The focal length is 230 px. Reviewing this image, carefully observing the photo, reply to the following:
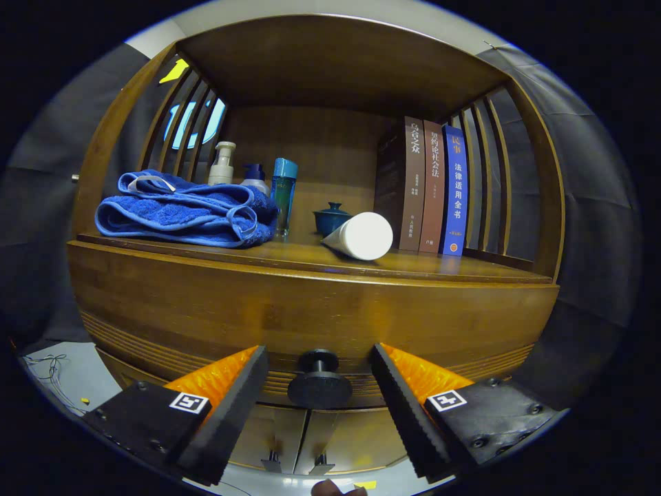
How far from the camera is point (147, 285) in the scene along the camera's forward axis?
0.123 m

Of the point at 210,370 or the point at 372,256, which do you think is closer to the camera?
the point at 210,370

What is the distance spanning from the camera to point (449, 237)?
34.5 centimetres

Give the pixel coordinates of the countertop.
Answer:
(445, 264)

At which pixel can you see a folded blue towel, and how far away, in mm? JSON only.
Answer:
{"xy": [187, 209], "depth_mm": 160}

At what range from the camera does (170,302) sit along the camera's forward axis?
0.126m

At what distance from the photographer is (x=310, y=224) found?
1.633 feet

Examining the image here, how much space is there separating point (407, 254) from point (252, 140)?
45.0cm

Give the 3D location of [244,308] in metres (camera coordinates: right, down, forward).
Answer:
(-0.054, 0.043, 0.130)

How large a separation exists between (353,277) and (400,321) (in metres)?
0.048

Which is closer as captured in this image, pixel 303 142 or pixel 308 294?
pixel 308 294

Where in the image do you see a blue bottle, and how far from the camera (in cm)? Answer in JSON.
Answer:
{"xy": [283, 196], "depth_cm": 35.2}

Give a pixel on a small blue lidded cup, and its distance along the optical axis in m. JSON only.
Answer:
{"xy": [330, 218], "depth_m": 0.376}

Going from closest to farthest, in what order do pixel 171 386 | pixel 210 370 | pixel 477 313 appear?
pixel 171 386, pixel 210 370, pixel 477 313

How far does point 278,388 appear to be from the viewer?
13.4cm

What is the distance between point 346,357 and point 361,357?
0.034 feet

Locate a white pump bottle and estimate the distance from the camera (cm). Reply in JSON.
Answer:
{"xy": [223, 164], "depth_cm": 34.5}

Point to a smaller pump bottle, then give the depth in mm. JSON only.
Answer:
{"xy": [255, 178], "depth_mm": 371}

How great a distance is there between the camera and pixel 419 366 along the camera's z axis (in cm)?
10.3

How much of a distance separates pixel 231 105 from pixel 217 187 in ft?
1.456

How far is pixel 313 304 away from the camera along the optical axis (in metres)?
0.133

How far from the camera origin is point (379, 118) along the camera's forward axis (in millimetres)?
476

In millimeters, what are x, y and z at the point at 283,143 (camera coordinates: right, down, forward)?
(-106, -279, 464)
